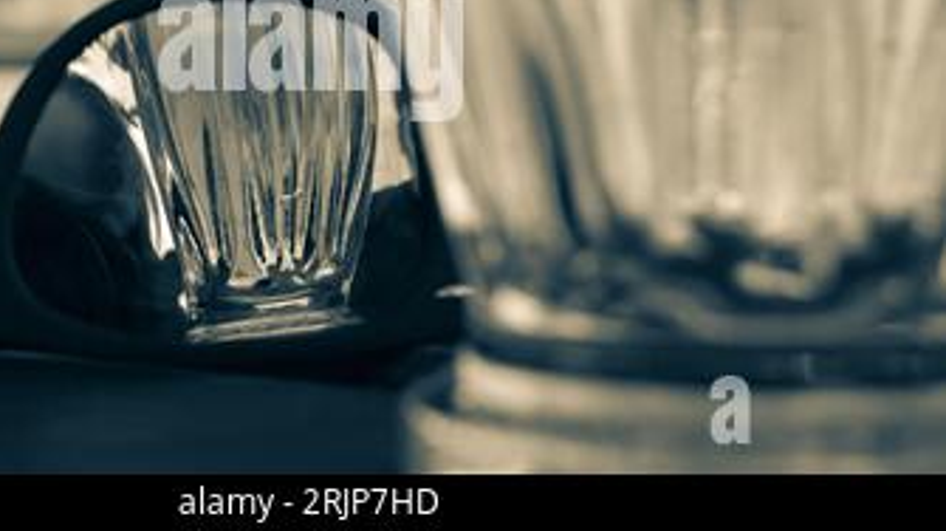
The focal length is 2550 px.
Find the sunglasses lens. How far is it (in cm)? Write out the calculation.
Pixel: (227, 179)
Endpoints: (18, 196), (408, 168)
Apparent span = √((408 − 18)² + (196 − 168)²) = 391 px
True span ≈ 5.2 cm
Distance from the camera = focal length × true span ÷ apparent span = 2550 × 5.2 ÷ 391 = 33.9 cm
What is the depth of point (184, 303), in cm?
33.7
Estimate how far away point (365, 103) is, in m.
0.347
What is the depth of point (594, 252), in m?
0.277
